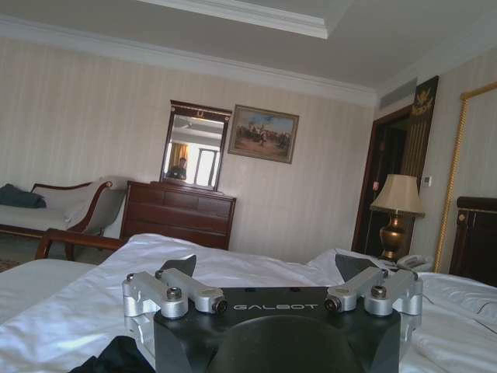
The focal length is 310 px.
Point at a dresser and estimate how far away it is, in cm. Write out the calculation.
Position in the image: (196, 215)
Opposite edges: (124, 209), (231, 219)
Apparent span = √((231 − 124)² + (219 − 209)²) = 107 px
Real span ≈ 110.0 cm
Distance from the camera = focal length × real span ÷ apparent span = 310 × 110.0 ÷ 107 = 318.7 cm
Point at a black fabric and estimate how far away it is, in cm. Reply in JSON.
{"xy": [14, 197], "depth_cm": 314.1}
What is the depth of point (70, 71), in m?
3.479
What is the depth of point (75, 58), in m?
3.481
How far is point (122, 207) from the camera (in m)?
3.438
